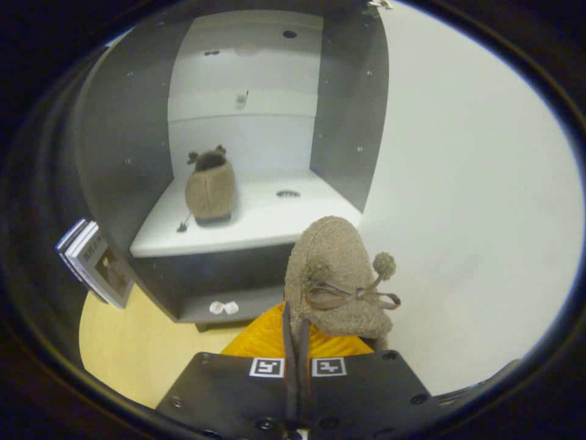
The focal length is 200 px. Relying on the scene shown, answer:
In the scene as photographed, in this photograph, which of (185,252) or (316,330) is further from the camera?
(185,252)

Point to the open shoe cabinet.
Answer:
(116, 153)

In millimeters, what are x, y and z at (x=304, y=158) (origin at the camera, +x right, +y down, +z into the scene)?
(27, -176, 479)

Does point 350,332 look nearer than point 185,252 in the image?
Yes

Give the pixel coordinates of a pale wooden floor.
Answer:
[128,342]

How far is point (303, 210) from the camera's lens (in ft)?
0.98

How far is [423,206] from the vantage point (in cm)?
18.0

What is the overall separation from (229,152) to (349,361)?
0.47m

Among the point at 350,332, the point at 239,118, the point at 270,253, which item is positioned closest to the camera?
the point at 350,332

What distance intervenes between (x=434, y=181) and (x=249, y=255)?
0.42 meters

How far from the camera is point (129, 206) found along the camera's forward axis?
192mm

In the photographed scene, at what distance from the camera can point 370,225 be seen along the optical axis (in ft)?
0.89

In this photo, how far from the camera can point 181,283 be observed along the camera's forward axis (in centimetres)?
34.7

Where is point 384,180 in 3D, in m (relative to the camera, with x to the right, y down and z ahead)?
(0.115, -0.058, 0.231)

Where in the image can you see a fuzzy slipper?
[337,275]

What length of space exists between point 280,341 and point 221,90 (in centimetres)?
48.1

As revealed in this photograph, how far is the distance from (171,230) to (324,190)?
0.895ft

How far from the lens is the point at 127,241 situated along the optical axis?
17.7 cm

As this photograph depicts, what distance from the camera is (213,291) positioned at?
36.1 centimetres

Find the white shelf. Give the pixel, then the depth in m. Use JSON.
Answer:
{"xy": [262, 223], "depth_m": 0.259}

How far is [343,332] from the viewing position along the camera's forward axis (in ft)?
0.30
